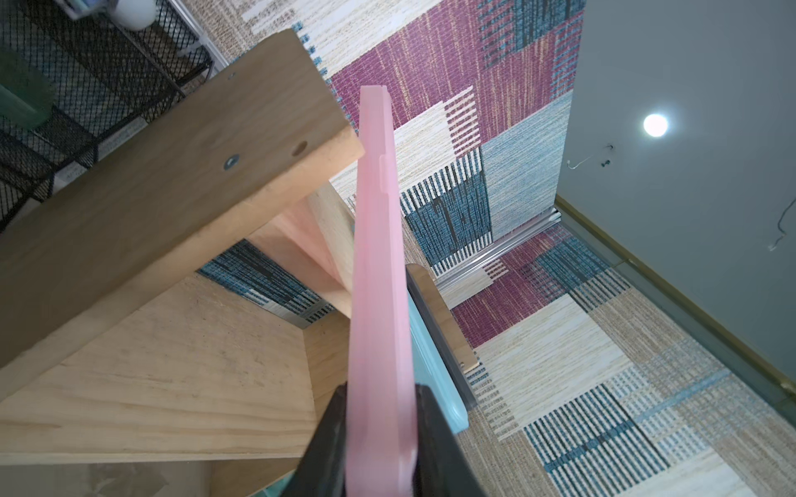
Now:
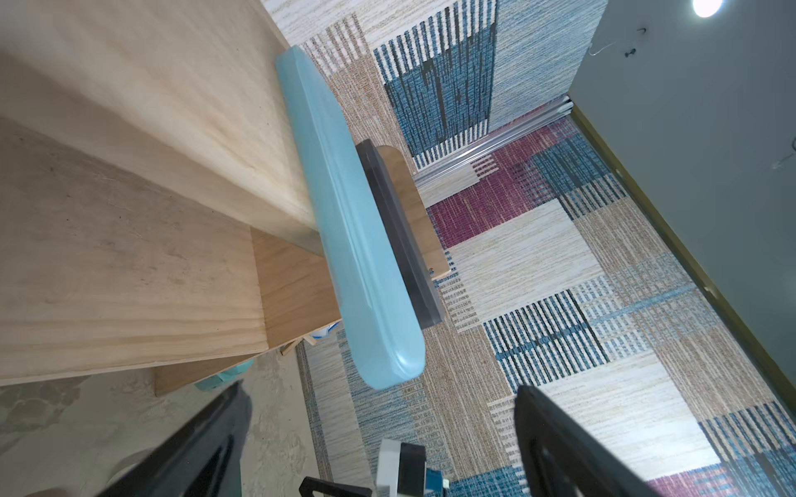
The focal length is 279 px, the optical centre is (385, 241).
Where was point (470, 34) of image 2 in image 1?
[465, 178]
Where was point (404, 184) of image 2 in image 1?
[430, 292]
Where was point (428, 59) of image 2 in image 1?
[436, 197]
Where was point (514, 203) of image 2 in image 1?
[529, 300]
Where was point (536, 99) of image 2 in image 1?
[528, 213]
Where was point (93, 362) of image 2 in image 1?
[212, 447]
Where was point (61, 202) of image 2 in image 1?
[200, 324]
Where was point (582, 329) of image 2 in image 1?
[629, 428]
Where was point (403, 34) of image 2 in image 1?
[417, 184]
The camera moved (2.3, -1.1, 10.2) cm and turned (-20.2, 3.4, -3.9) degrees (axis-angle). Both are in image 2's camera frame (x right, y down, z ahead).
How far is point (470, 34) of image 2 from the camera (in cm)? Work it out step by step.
Same point in image 1: (465, 178)
Lens distortion: small, but non-square pixels can throw off triangulation
Depth ≈ 48.0 cm
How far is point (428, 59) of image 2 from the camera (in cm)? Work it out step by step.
Same point in image 1: (436, 197)
Lens distortion: small, but non-square pixels can throw off triangulation
Depth ≈ 49.8 cm
